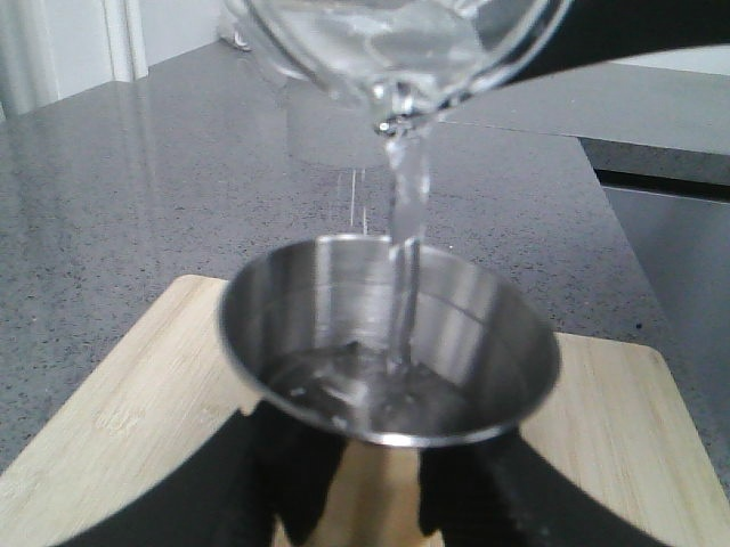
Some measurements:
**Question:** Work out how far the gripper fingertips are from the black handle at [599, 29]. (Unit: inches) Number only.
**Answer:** 3.2

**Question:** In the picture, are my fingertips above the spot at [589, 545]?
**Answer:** yes

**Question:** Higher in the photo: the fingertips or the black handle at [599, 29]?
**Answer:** the black handle at [599, 29]

